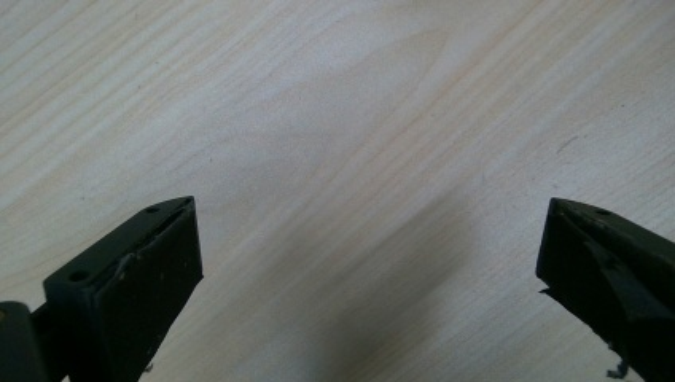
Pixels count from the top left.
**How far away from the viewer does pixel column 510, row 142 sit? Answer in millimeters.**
Maybe 124 mm.

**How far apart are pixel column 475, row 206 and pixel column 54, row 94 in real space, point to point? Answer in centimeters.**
That's roughly 16.4 cm.

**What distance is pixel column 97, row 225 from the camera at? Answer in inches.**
Roughly 5.1 in from the viewpoint.

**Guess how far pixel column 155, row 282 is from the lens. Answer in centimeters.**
Depth: 6.9 cm.

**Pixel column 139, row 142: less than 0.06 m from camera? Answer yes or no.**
No

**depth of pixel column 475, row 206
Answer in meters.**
The depth is 0.124 m.

